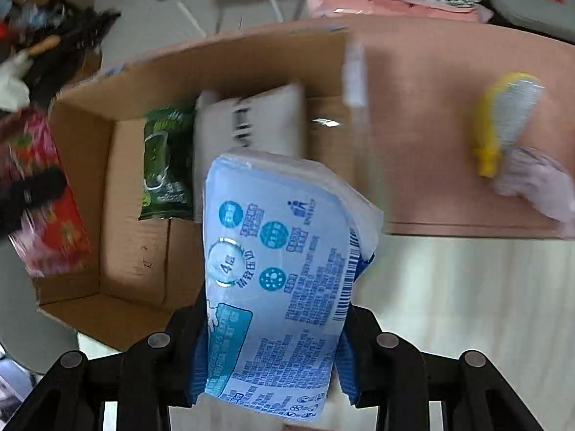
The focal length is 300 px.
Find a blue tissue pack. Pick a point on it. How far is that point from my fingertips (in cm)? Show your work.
Where the fingertips would meet: at (274, 287), depth ≈ 12.9 cm
Blue tissue pack: at (279, 265), depth ≈ 8.5 cm
Ahead = object depth - fingertip depth = 8.5 - 12.9 = -4.4 cm
Right of the fingertips ≈ 0.1 cm
Down from the fingertips ≈ -1.9 cm
Total distance = sqrt(ahead^2 + right^2 + down^2) = sqrt((-4.4)^2 + 0.1^2 + (-1.9)^2) = 4.8 cm
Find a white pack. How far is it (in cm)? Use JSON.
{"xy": [245, 123], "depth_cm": 23.4}
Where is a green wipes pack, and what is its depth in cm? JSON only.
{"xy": [167, 162], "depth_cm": 28.0}
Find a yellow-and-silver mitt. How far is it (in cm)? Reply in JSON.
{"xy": [509, 113], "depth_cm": 19.5}
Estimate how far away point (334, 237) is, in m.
0.09
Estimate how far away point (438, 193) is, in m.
0.24
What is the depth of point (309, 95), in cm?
27.4
